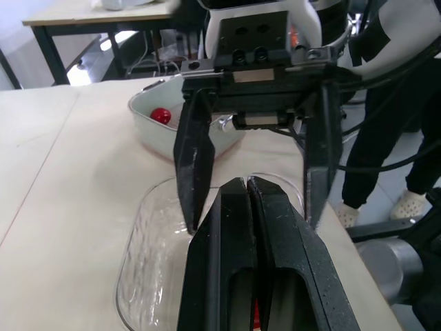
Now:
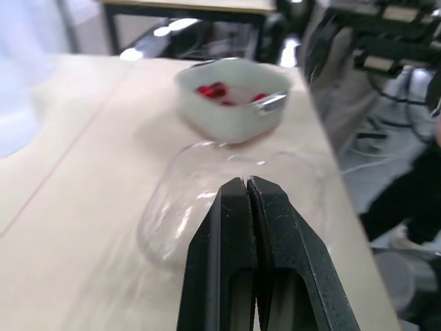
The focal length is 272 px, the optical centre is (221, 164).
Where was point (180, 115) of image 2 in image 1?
[141, 143]
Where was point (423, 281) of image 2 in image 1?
[409, 263]
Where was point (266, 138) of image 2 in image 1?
[234, 151]
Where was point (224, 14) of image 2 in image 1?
[168, 21]
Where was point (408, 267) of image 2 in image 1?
[393, 252]
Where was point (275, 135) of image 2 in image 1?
[244, 146]
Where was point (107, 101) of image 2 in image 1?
[58, 138]
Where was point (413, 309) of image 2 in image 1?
[404, 293]
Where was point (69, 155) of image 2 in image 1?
[25, 211]
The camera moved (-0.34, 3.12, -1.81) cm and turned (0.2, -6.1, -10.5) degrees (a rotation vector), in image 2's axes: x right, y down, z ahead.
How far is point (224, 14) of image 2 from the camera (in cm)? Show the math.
Match in image 1: (168, 21)
Lens distortion: small
Corrected for the turn = (168, 21) rotated by (-0.2, 6.1, 10.5) degrees = (224, 19)
Shift in y = 19 - 14 = 5 px, too small to triangulate
Depth by eye: about 113.2 cm
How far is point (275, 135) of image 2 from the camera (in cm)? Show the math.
Match in image 1: (244, 146)
Lens distortion: small
Corrected for the turn = (244, 146) rotated by (-0.2, 6.1, 10.5) degrees = (276, 154)
Shift in y = 154 - 135 = 19 px
Pixels from centre = 154 - 164 = -10 px
Depth = (focal length * move down - pixels from centre * move ahead) / shift = (272 * 3.12 - (-10) * (-1.81)) / 19 = (848.64 - 18.1) / 19 = 830.54 / 19 = 43.7 cm
